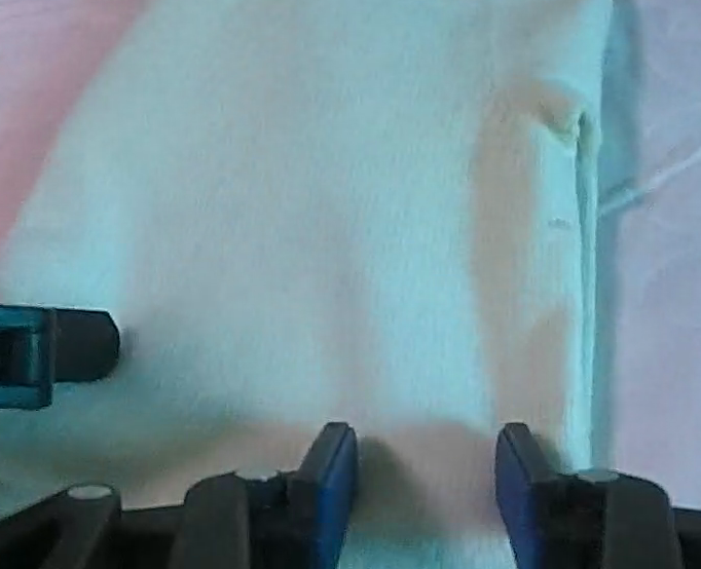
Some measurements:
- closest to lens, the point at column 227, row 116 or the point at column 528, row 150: The point at column 528, row 150.
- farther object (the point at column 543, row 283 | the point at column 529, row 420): The point at column 543, row 283.
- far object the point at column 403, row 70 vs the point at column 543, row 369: The point at column 403, row 70.
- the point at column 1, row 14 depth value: 412 mm.
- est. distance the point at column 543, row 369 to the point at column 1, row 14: 400 mm.
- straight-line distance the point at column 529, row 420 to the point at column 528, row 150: 82 mm.
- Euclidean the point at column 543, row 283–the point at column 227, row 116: 113 mm.
